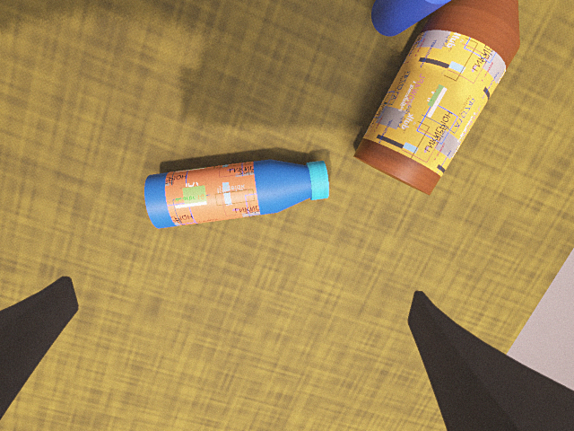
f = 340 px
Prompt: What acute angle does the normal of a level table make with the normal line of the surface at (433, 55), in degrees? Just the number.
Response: 49

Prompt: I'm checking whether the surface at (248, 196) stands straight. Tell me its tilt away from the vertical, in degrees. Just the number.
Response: 87

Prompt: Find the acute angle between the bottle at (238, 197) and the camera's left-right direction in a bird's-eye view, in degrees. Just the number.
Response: 7

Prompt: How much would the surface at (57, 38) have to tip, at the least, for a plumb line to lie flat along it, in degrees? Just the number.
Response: 90

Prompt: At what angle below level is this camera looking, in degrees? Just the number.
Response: 74

